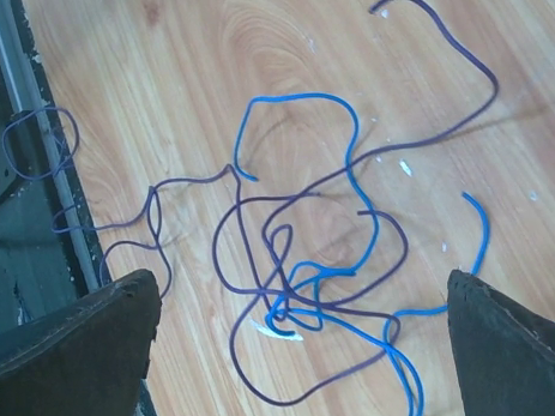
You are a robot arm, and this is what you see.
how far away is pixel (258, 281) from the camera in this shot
approx. 27.0 centimeters
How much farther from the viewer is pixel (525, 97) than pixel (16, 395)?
approx. 10.8 centimeters
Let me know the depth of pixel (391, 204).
approx. 22.5 centimeters
